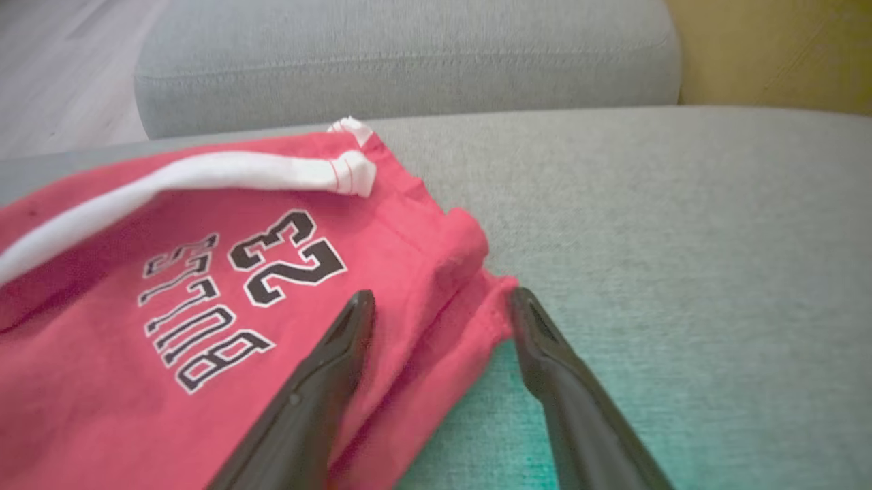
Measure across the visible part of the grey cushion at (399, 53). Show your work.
Actual span ≈ 50.3 cm
Endpoints: (136, 71), (675, 35)
Span in the image = √((675 - 136)² + (71 - 35)²) = 540 px
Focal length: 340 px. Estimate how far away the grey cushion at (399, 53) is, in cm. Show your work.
Depth = focal length · actual span / span in the image = 340 · 50.3 / 540 = 31.7 cm
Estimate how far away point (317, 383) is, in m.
0.074
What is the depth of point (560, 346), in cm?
8.4
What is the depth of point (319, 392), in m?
0.073
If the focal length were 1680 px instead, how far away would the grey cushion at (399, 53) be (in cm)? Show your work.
Depth = focal length · actual span / span in the image = 1680 · 50.3 / 540 = 156.5 cm
